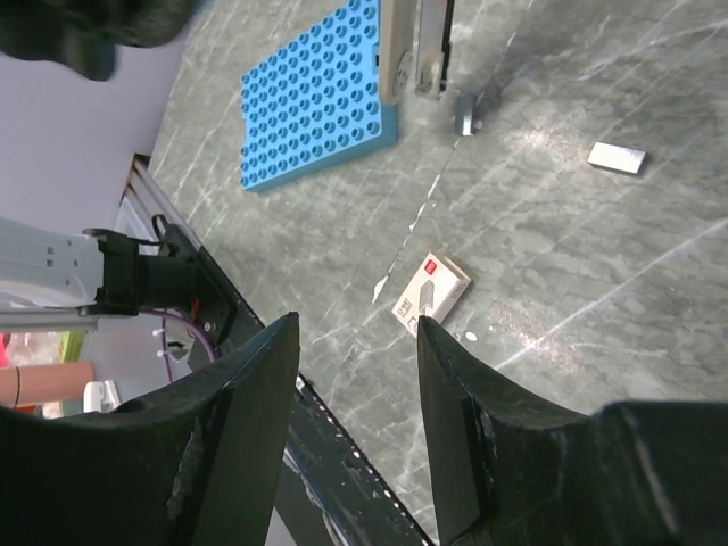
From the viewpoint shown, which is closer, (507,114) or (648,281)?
(648,281)

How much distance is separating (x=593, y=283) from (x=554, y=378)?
5.8 cm

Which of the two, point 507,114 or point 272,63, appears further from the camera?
point 272,63

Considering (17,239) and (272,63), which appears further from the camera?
(272,63)

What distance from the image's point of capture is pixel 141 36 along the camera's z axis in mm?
83

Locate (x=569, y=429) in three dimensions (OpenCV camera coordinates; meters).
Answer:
(0.018, 0.014, 0.040)

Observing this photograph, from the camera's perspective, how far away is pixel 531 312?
269 millimetres

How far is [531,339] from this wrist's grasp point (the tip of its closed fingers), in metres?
0.157

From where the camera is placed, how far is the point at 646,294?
22.9 cm

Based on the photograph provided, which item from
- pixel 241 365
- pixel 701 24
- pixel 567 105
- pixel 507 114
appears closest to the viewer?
pixel 241 365

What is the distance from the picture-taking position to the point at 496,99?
0.294 meters

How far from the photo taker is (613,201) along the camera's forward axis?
0.242 metres

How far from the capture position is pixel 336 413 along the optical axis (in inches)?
14.70

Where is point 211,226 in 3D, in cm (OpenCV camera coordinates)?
(-19.4, -5.2, 53.7)

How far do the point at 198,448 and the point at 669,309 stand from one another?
0.767ft

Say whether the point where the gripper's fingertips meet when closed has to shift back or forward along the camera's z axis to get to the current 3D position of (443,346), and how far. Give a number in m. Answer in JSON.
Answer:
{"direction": "back", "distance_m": 0.036}

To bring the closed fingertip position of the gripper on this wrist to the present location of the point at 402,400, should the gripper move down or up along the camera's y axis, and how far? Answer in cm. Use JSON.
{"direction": "down", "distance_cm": 7.7}

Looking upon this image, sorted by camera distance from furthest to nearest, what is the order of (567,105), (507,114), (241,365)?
1. (507,114)
2. (567,105)
3. (241,365)

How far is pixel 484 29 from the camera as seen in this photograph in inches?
11.98

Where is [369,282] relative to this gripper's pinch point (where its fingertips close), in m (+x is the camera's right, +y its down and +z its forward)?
(0.003, -0.009, 0.210)

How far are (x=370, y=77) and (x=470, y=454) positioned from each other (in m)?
0.334

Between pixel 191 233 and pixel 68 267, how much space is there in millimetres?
189

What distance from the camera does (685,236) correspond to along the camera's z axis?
0.720 ft

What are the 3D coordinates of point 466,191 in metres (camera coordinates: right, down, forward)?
(0.064, -0.054, 0.304)

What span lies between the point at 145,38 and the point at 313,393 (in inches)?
13.60

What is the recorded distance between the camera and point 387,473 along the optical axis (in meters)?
0.333

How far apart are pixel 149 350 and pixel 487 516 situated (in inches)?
25.68
